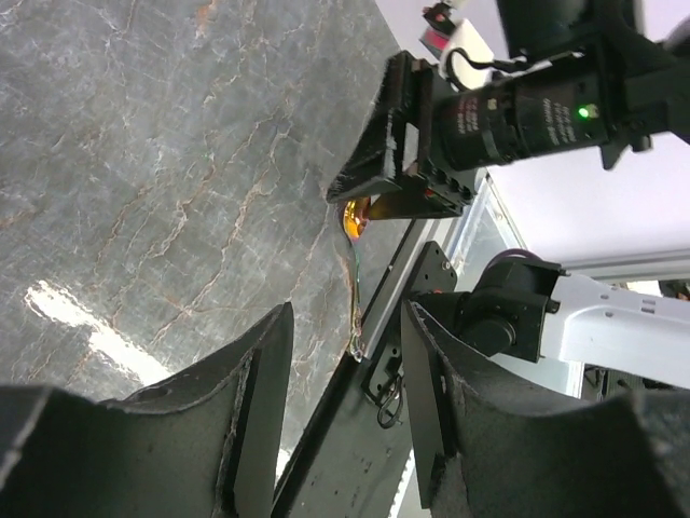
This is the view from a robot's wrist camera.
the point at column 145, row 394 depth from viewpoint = 3 inches
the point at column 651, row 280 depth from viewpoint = 25 inches
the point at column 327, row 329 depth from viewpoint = 15 inches
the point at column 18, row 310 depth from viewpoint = 8 inches
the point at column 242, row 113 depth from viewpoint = 13 inches
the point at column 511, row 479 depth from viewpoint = 2 inches
